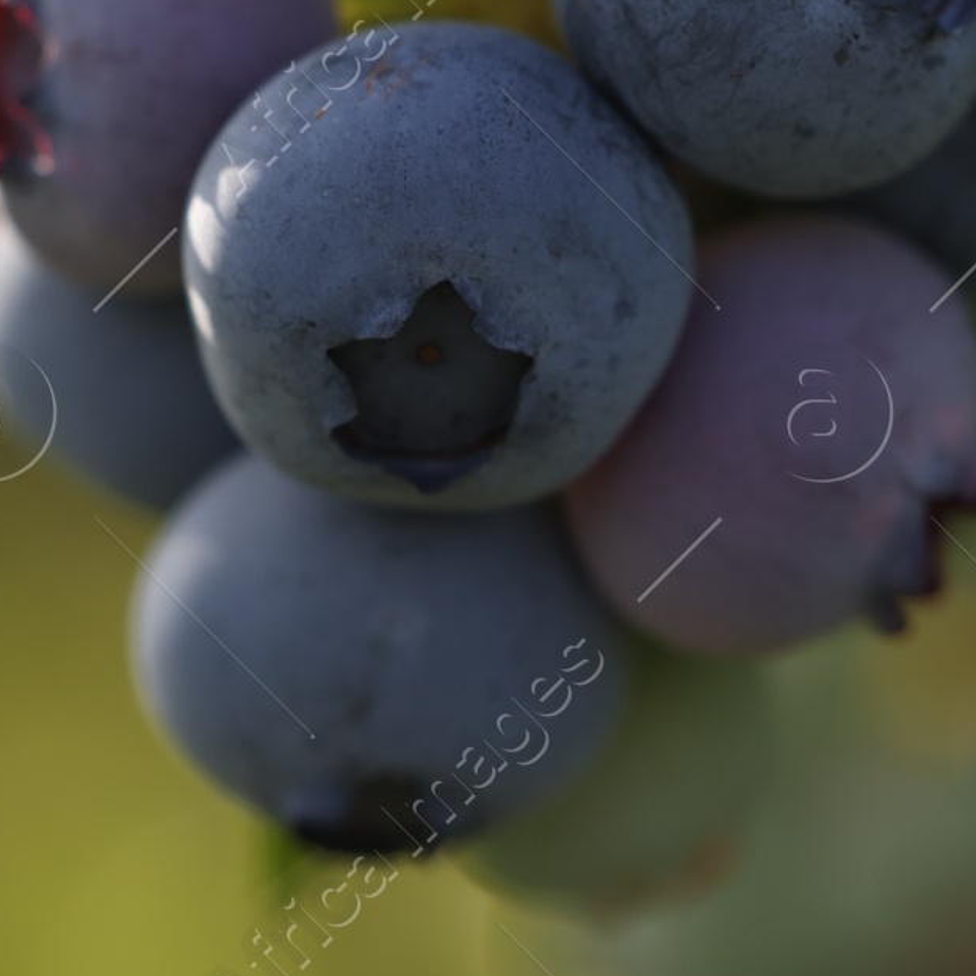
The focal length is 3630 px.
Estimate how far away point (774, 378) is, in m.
0.111
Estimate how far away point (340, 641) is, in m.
0.112
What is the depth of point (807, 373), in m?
0.110
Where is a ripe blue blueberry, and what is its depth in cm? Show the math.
Pixel: (434, 267)
Edges: (190, 232), (685, 304)
Size in the image = sqrt((685 - 190)^2 + (304 - 232)^2) = 500 px
Actual size ≈ 1.5 cm
Distance from the camera = focal length * actual size / size in the image = 3630 * 1.5 / 500 = 10.9 cm
